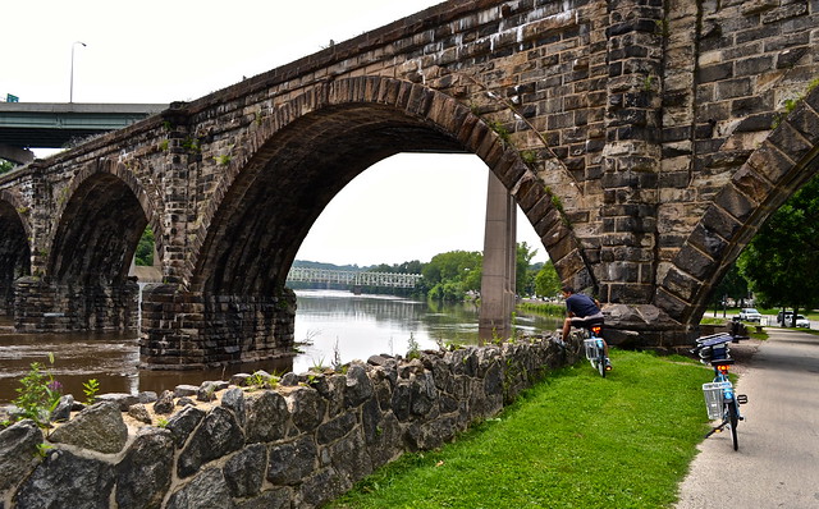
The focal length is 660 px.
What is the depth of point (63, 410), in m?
3.402
